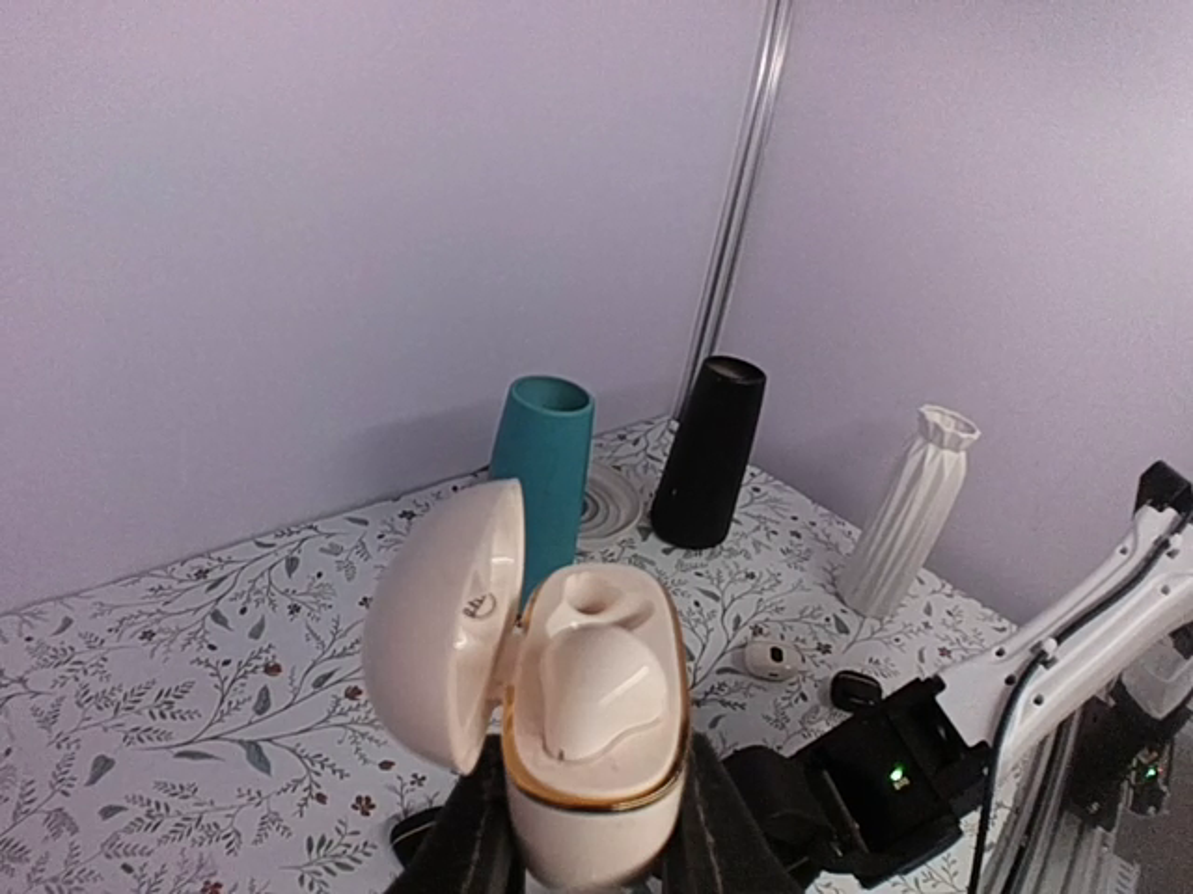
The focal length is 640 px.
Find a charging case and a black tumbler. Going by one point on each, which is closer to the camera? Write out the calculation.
Charging case: at (586, 678), depth ≈ 6.5 cm
Black tumbler: at (694, 507), depth ≈ 69.8 cm
Comparison: 6.5 < 69.8
Closer: charging case
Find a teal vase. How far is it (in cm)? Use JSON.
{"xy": [545, 433], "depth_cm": 49.2}
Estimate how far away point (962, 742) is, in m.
0.243
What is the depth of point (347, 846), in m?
0.347
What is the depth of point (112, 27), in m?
0.304
